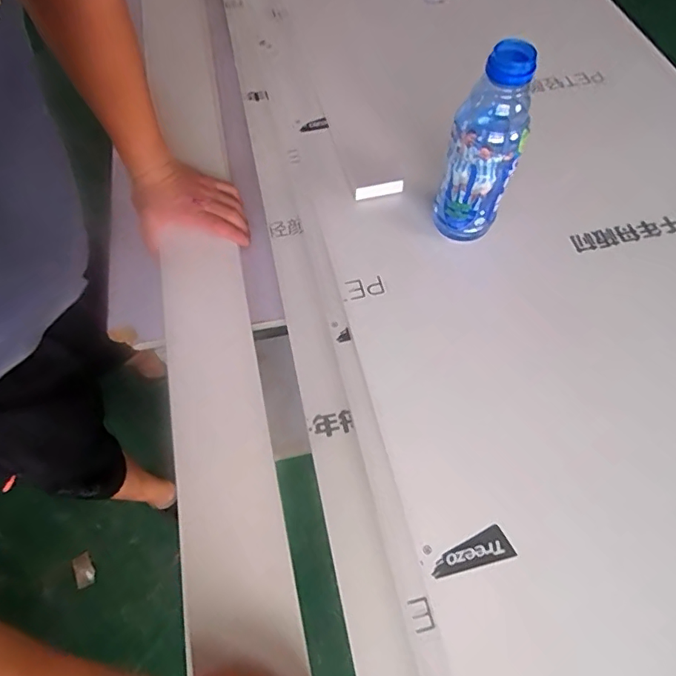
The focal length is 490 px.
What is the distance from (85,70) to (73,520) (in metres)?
1.15

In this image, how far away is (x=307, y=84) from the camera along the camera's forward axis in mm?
722

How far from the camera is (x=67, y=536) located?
4.092ft

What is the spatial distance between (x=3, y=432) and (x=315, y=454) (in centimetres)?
36.5

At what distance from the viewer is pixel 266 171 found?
27.73 inches

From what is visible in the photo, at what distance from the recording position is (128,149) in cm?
58.8

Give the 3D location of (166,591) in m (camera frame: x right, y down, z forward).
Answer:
(-0.420, 0.621, 1.210)

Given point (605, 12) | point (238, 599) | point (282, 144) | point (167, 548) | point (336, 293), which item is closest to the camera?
point (238, 599)

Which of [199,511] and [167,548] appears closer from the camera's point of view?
[199,511]

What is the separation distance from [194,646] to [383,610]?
0.560 feet

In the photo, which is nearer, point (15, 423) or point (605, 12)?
point (15, 423)

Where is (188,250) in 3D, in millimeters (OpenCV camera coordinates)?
(-189, -110, 626)

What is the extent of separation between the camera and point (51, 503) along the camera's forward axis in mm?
1262

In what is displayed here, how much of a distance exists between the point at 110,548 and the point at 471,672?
1142mm

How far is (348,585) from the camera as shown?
1.509 ft

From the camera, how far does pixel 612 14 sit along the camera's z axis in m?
0.80

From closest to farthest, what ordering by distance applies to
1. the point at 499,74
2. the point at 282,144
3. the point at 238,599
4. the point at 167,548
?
the point at 499,74 < the point at 238,599 < the point at 282,144 < the point at 167,548

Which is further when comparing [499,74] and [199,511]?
[199,511]

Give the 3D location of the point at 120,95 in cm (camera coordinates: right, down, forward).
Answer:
(-23.5, -26.1, 53.4)

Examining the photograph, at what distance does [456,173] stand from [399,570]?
378 mm

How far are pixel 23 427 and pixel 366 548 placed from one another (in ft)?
1.42

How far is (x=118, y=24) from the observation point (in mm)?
477

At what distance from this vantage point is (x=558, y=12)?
0.84 metres
